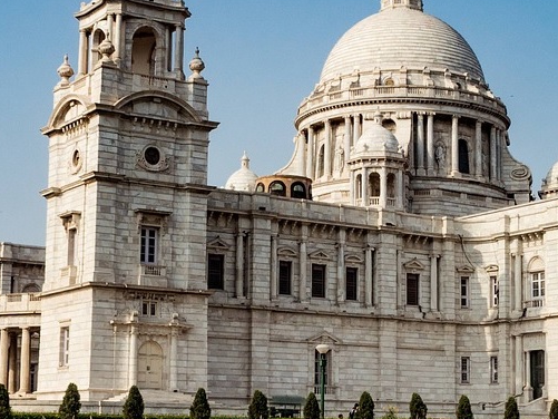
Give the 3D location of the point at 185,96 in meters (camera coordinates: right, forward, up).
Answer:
(-4.33, 63.57, 5.26)

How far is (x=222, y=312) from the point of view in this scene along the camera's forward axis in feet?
223

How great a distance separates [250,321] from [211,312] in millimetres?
2319

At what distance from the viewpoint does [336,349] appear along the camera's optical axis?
71531 mm

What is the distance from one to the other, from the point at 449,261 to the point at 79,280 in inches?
940

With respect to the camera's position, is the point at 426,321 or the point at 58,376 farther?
the point at 426,321

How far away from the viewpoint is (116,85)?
61770 mm

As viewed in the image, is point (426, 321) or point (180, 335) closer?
point (180, 335)

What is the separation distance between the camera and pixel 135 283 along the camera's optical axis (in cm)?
6092

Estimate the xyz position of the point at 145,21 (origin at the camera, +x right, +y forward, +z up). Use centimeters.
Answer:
(-616, 6335, 869)

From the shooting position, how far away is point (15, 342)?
6905 centimetres

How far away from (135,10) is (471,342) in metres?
27.3

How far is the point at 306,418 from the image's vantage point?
4755 centimetres

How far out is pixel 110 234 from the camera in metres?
60.6

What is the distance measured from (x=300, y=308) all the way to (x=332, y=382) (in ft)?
14.1

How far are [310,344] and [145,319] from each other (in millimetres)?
12529

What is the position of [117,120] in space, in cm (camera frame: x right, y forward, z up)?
(-718, 6137, 396)

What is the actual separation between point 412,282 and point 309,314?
781cm

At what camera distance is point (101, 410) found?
184 ft

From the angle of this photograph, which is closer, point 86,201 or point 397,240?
point 86,201

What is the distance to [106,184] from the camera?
199ft
